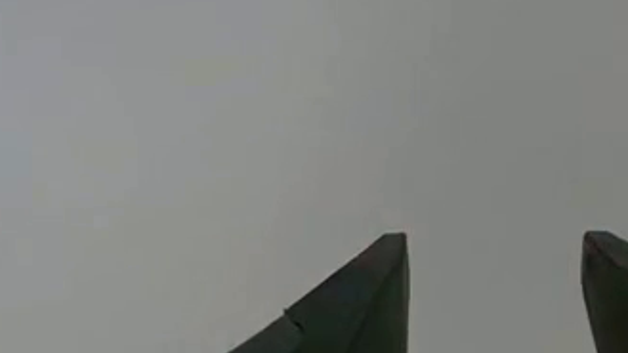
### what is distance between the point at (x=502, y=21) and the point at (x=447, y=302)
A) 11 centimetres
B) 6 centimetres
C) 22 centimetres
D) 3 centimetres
A

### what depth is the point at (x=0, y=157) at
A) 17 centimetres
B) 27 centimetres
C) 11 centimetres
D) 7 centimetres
B

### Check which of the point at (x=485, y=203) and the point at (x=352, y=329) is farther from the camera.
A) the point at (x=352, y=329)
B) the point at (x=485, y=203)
B

